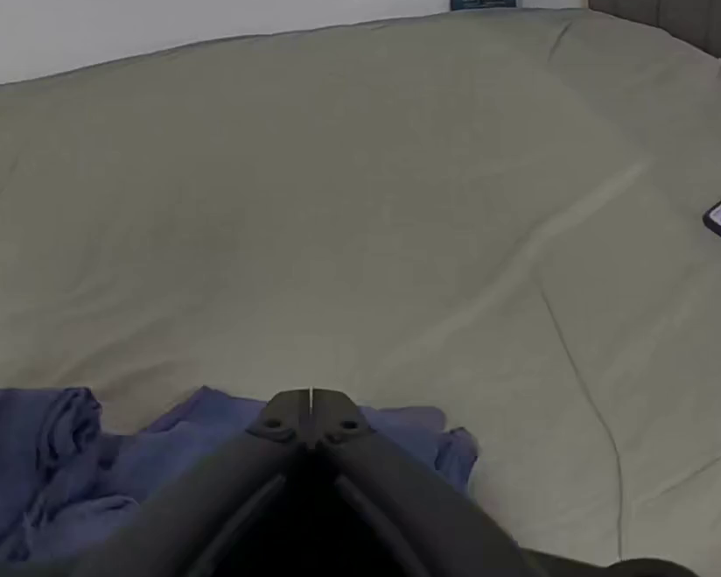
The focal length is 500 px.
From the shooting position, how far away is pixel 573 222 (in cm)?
43.4

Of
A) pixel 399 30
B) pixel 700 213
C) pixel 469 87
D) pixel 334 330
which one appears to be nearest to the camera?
pixel 334 330

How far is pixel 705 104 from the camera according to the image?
0.550 metres

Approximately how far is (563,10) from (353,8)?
0.518m

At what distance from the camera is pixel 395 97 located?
67.1 centimetres

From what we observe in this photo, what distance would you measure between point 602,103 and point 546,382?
449mm

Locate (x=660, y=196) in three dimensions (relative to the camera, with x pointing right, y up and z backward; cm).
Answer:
(30.7, 7.8, -44.7)

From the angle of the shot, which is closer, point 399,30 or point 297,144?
point 297,144

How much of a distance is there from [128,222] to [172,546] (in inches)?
19.06

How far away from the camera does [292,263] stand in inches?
16.78

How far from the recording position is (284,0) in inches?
41.23

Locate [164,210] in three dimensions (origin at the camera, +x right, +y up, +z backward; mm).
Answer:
(-207, 77, -495)

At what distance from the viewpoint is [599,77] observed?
0.654 metres

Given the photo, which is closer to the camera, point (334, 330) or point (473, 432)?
point (473, 432)

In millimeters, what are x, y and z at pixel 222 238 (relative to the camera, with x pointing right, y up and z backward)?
(-129, 45, -455)

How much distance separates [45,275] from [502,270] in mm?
422

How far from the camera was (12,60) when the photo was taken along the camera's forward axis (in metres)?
1.040

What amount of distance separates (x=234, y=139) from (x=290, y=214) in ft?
0.657

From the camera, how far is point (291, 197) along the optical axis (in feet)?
1.637

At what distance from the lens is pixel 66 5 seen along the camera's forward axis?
970 millimetres

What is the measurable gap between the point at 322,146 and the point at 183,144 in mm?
195

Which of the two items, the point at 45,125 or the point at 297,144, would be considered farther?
the point at 45,125

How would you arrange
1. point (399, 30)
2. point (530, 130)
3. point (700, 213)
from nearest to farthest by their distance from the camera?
1. point (700, 213)
2. point (530, 130)
3. point (399, 30)
